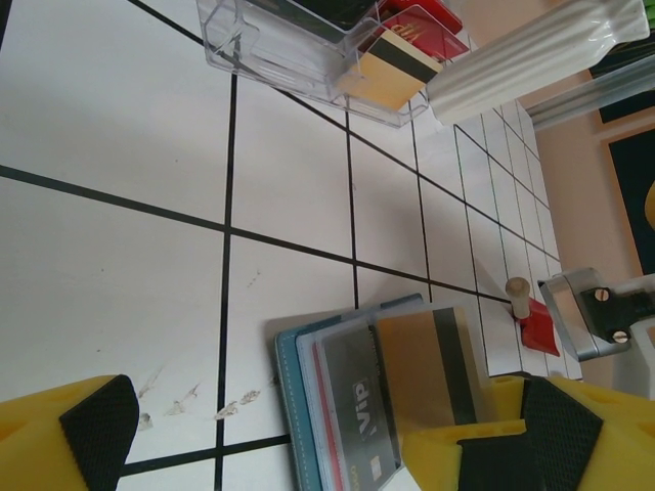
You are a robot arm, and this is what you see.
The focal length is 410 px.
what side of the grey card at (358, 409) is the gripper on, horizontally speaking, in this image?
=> Left
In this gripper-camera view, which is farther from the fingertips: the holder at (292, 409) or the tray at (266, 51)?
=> The tray
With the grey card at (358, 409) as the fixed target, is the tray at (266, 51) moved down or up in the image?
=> Down
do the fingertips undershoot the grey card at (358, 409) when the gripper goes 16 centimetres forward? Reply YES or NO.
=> NO
